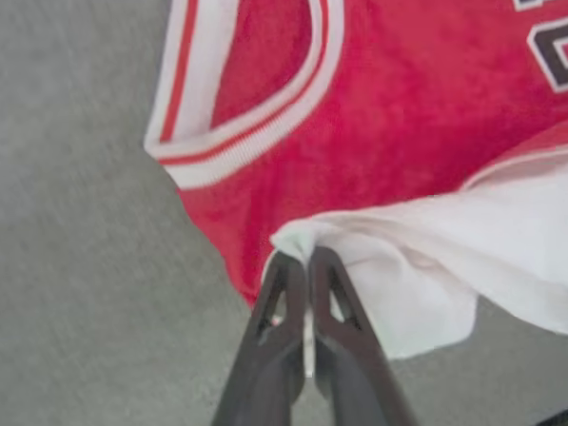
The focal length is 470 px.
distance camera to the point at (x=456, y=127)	0.177 m
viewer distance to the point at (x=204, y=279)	0.186 m
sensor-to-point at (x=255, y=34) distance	0.171 m
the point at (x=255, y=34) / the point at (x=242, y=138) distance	0.039 m
